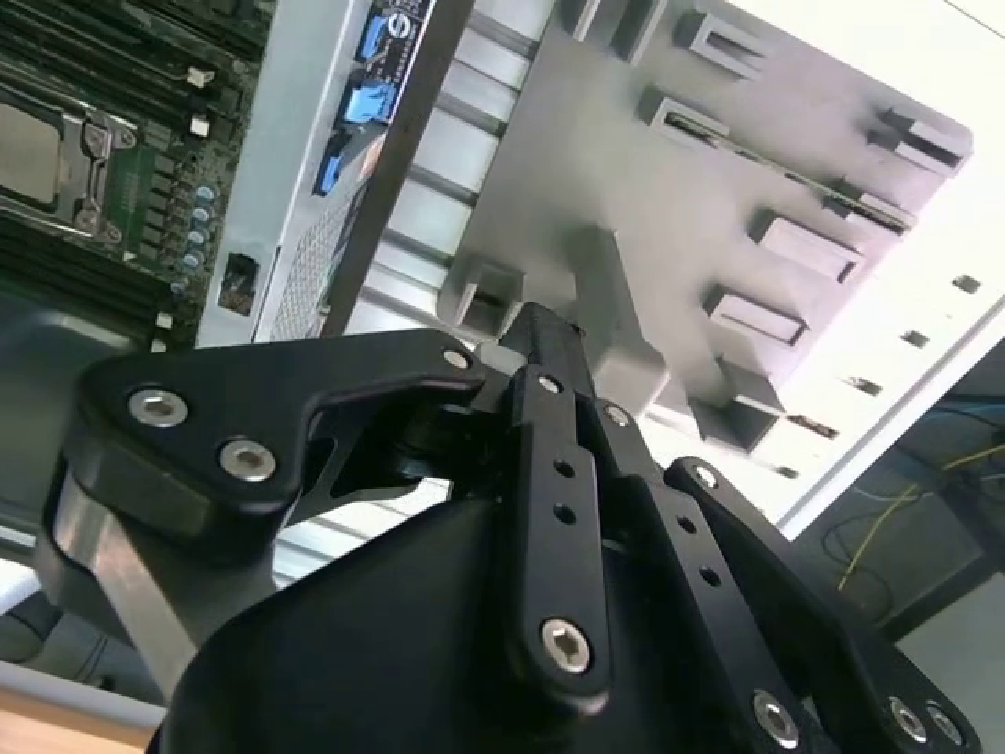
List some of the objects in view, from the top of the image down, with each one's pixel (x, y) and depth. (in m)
- green motherboard: [124, 123], 0.303 m
- gray plastic cover: [719, 148], 0.311 m
- metal server chassis: [572, 592], 0.073 m

